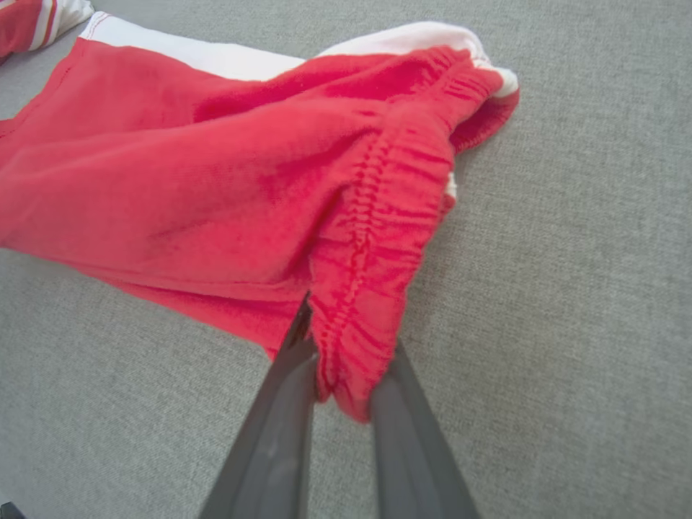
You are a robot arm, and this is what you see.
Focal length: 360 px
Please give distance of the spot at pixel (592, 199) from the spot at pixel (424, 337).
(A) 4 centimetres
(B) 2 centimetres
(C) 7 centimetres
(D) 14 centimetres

C

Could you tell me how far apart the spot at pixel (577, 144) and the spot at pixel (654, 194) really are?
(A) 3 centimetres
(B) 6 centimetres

A

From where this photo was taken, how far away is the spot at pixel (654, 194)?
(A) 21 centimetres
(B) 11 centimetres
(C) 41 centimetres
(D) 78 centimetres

B

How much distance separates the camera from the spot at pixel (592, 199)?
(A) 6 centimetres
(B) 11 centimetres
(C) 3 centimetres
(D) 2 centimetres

B

